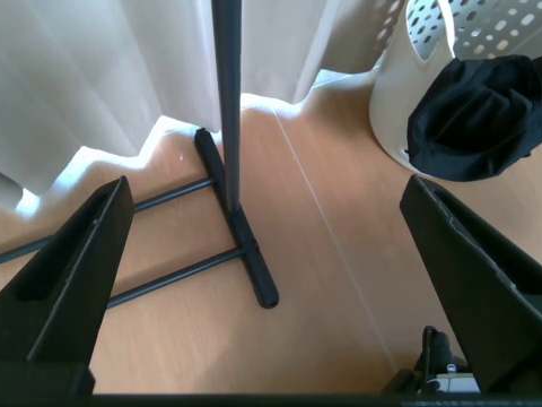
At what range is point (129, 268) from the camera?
723 millimetres

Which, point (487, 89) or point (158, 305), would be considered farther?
point (158, 305)

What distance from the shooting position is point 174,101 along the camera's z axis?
2.412 feet

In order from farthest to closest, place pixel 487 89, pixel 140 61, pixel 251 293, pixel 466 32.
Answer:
1. pixel 466 32
2. pixel 251 293
3. pixel 140 61
4. pixel 487 89

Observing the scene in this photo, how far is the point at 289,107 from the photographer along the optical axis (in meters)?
0.89

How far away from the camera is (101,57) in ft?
1.72

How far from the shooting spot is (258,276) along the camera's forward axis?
0.71m

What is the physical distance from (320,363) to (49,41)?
26.50 inches

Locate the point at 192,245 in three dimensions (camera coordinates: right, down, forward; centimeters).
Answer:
(-16.2, 8.6, 75.0)

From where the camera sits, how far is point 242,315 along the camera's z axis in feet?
2.35

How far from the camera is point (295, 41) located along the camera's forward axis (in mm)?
680

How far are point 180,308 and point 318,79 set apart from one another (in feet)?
2.02

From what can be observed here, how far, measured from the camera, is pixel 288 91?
2.679 feet

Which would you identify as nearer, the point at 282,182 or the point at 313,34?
the point at 313,34

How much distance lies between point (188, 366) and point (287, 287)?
0.24 m

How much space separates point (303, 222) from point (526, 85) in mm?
434

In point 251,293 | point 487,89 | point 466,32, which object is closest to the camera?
point 487,89

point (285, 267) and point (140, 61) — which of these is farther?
point (285, 267)

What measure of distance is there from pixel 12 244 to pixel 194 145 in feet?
1.42

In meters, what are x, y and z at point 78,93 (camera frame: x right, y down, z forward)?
(-0.294, -0.169, 0.542)

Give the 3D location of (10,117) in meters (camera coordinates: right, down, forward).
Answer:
(-0.407, -0.135, 0.546)

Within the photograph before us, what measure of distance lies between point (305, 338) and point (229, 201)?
11.79 inches

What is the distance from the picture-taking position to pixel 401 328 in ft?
2.42
